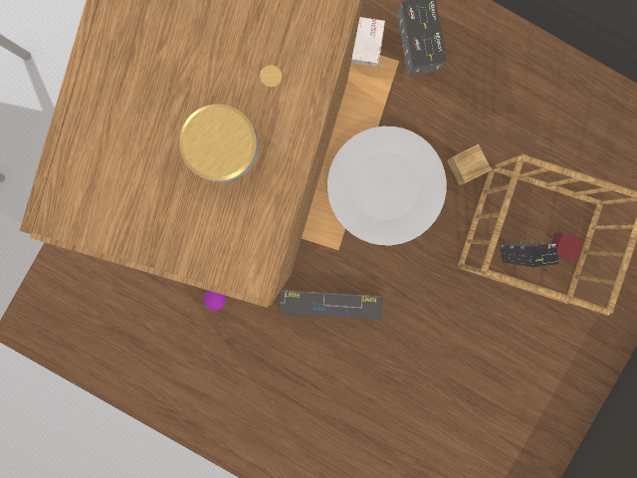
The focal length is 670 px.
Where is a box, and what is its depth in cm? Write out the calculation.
Position in the image: (368, 42)
Edges: (364, 63), (371, 19)
Size in the image = √((371 − 364)² + (63 − 19)²) = 45 px
Real size ≈ 8.7 cm
Distance from the camera = focal length × real size ÷ size in the image = 670 × 8.7 ÷ 45 = 129.5 cm
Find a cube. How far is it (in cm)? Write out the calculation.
Position in the image: (469, 164)
Edges: (453, 172), (484, 157)
Size in the image = √((484 − 453)² + (172 − 157)²) = 34 px
Real size ≈ 6.5 cm
Distance from the camera = focal length × real size ÷ size in the image = 670 × 6.5 ÷ 34 = 128.1 cm
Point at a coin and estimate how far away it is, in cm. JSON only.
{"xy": [271, 76], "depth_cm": 77.2}
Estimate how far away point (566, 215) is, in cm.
133.7
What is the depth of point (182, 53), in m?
0.774
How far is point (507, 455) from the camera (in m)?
1.341
